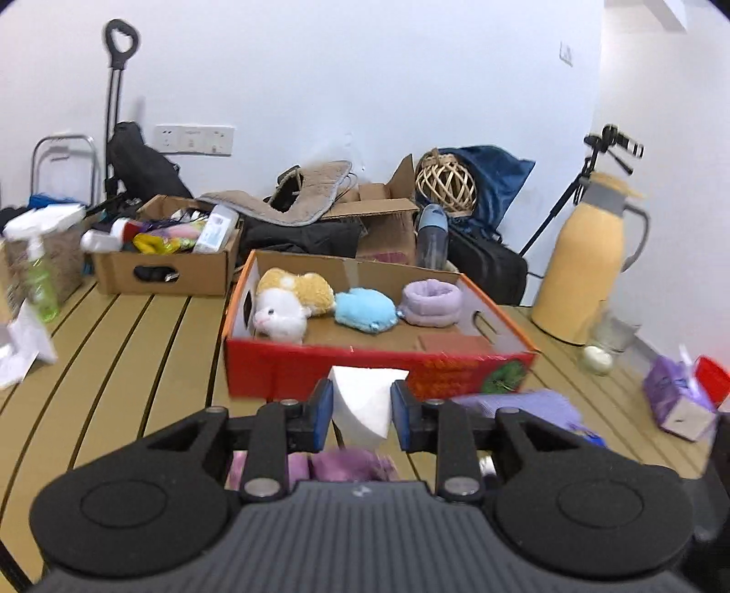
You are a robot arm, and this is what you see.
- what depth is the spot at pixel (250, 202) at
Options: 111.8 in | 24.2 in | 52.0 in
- 24.2 in
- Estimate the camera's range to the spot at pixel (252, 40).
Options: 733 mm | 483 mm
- 733 mm
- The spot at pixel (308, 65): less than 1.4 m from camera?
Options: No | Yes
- Yes
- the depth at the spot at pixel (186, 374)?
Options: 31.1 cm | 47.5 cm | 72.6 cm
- 31.1 cm
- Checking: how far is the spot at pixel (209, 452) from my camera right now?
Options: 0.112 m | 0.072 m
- 0.072 m
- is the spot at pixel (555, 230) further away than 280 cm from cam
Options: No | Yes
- No
